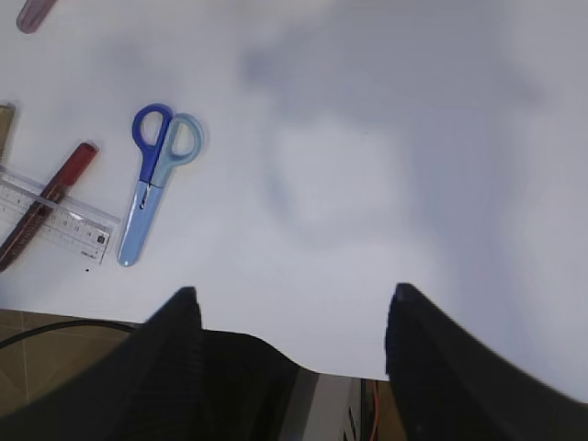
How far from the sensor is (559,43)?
0.275 meters

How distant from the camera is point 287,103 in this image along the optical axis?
0.308m

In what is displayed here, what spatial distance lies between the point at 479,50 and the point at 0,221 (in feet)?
1.209

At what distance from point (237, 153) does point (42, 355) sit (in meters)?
1.259

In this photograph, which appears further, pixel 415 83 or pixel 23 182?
pixel 23 182

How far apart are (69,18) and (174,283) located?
205 millimetres

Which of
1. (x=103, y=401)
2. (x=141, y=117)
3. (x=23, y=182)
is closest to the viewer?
(x=103, y=401)

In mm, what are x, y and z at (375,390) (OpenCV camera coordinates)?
(187, 441, 1065)

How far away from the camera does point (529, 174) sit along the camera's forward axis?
28.9 cm

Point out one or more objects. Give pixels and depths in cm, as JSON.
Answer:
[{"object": "blue scissors", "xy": [152, 179], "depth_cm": 32.4}]

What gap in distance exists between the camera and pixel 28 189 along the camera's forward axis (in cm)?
35.0

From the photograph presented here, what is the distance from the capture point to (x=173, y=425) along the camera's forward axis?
95 mm

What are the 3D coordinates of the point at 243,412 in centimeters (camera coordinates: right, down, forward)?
(-7.1, 28.8, 62.5)

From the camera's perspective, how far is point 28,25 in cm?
33.0

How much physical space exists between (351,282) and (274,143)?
11.2 centimetres

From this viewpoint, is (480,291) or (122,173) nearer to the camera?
(480,291)

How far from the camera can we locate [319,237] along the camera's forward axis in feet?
1.044

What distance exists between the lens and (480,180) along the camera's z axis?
295mm
